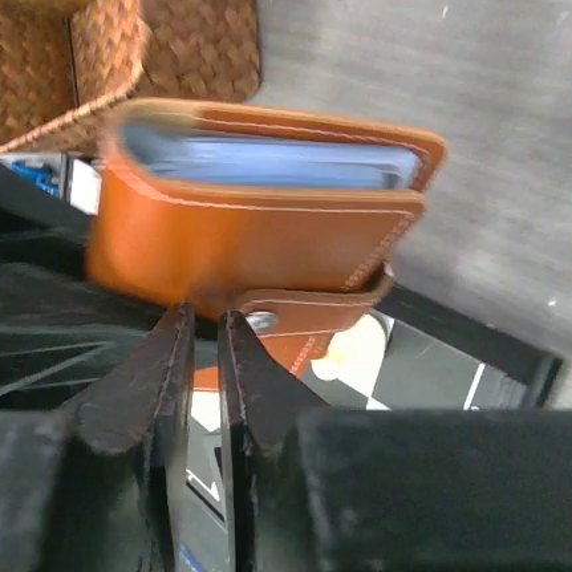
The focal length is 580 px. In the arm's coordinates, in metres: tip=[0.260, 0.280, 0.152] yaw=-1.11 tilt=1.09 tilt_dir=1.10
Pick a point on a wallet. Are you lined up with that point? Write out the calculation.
Wallet: pixel (260, 199)
Spot straight below the gripper: (207, 319)
Offset right in the picture ≈ 0.031 m
Offset up in the picture ≈ 0.031 m
Picture right, in the arm's axes = (cos(yaw), sin(yaw)) = (cos(-1.11), sin(-1.11)) = (0.445, -0.896)
Picture up, in the arm's axes = (-sin(yaw), cos(yaw)) = (0.896, 0.445)
Move = offset right · picture right + offset up · picture up = 0.031 · (0.445, -0.896) + 0.031 · (0.896, 0.445) = (0.042, -0.014) m
Target = tip + move = (0.260, 0.280) + (0.042, -0.014) = (0.302, 0.266) m
Distance to move = √(0.042² + (-0.014)²) = 0.044 m
Lined up (within 0.02 m)? 0.044 ≥ 0.02, so no
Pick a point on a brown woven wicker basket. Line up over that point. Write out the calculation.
Brown woven wicker basket: pixel (112, 13)
Spot straight below the gripper: (207, 319)
Offset right in the picture ≈ -0.242 m
Offset up in the picture ≈ 0.161 m
Picture right, in the arm's axes = (cos(yaw), sin(yaw)) = (cos(-1.11), sin(-1.11)) = (0.445, -0.896)
Picture up, in the arm's axes = (-sin(yaw), cos(yaw)) = (0.896, 0.445)
Move = offset right · picture right + offset up · picture up = -0.242 · (0.445, -0.896) + 0.161 · (0.896, 0.445) = (0.037, 0.288) m
Target = tip + move = (0.260, 0.280) + (0.037, 0.288) = (0.297, 0.568) m
Distance to move = √(0.037² + 0.288²) = 0.290 m
Already lined up (within 0.02 m)? 0.290 ≥ 0.02, so no
